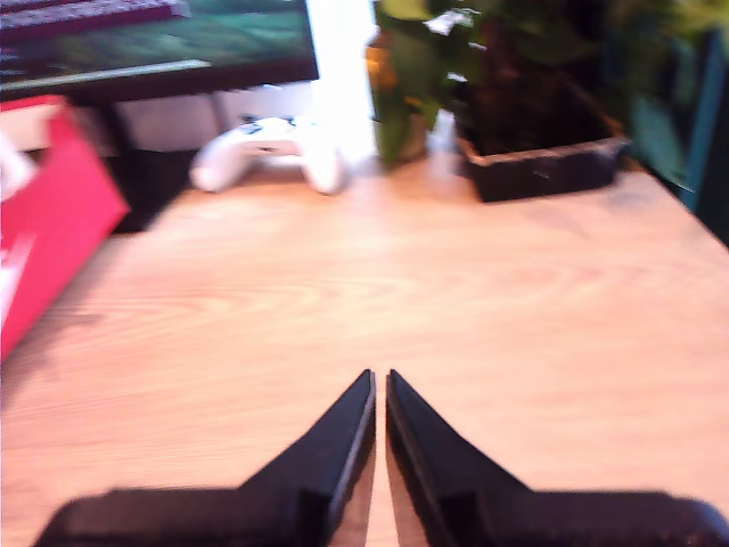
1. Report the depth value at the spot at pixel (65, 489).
~26.7 cm
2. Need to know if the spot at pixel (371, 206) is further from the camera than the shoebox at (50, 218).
yes
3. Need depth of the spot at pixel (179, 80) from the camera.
~43.3 cm
